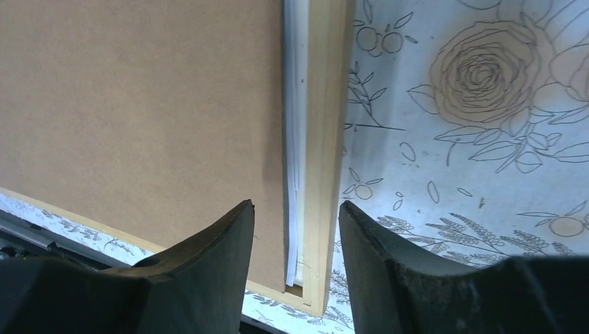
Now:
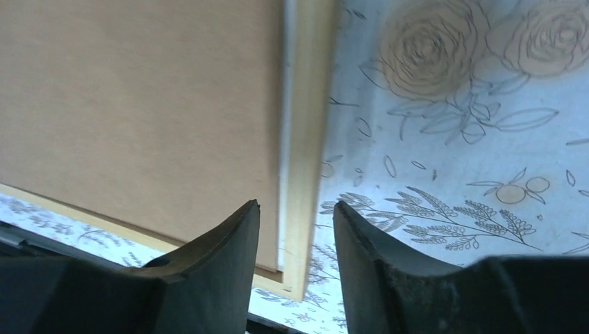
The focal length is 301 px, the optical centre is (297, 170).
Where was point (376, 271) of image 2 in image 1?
on the gripper
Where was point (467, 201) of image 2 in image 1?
[516, 231]
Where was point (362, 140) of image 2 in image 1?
[405, 164]
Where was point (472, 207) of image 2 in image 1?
[521, 237]
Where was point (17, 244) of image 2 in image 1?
[45, 246]
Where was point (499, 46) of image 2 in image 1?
[565, 75]
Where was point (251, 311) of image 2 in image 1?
[274, 325]
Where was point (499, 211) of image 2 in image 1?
[551, 244]
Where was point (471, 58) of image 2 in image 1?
[531, 86]
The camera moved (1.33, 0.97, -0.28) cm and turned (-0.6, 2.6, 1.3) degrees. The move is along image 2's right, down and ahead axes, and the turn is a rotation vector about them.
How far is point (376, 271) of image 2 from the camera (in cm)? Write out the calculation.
In image 1: it moves with the camera, so can't triangulate
Estimated depth ≈ 7.0 cm
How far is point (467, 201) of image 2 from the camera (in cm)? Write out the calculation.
In image 1: (516, 231)
Lens distortion: small
Without the rotation = (516, 231) rotated by (0.6, -2.6, -1.3) degrees = (497, 221)
Disparity in x = 497 − 467 = 30 px
Pixels from centre = 497 − 297 = 200 px
Depth = (focal length × move right − pixels from centre × move ahead) / disparity = (301 × 1.33 − 200 × (-0.28)) / 30 = (400.33 − (-56)) / 30 = 456.33 / 30 = 15.2 cm
